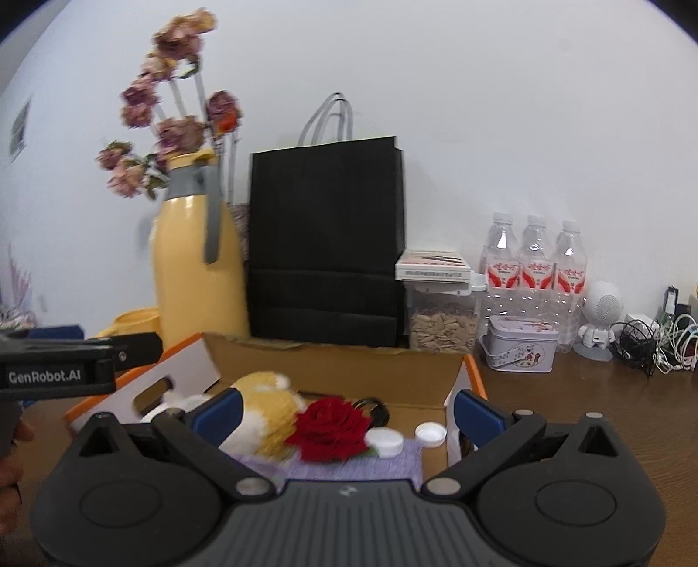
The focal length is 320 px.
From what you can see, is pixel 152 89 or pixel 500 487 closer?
pixel 500 487

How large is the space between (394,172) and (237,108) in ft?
0.852

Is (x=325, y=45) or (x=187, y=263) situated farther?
(x=325, y=45)

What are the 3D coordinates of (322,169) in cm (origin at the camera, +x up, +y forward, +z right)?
(22.2, 45.8, -4.1)

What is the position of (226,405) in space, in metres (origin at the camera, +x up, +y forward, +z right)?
(-0.034, 0.113, -0.046)

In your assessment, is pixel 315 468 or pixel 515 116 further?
pixel 515 116

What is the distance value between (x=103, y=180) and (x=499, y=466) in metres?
1.130

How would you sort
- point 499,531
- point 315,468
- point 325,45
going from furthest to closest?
point 325,45, point 315,468, point 499,531

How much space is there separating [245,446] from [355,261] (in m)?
0.324

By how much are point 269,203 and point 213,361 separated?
0.267 metres

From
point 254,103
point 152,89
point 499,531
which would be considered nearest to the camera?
point 499,531

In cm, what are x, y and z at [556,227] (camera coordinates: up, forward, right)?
(15.4, 47.4, 36.6)

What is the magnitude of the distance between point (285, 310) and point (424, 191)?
314mm

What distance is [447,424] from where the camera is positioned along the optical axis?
311 millimetres

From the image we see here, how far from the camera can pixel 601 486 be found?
4.4 centimetres

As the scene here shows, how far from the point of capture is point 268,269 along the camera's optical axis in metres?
0.523

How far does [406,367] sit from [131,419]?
294 millimetres

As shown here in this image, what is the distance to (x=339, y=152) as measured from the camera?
44.2 centimetres

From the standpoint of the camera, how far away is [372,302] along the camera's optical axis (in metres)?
0.481

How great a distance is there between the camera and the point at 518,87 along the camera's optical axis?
417 mm

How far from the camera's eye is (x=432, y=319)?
0.452 meters

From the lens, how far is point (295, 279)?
20.14 inches

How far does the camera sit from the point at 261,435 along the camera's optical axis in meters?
0.222
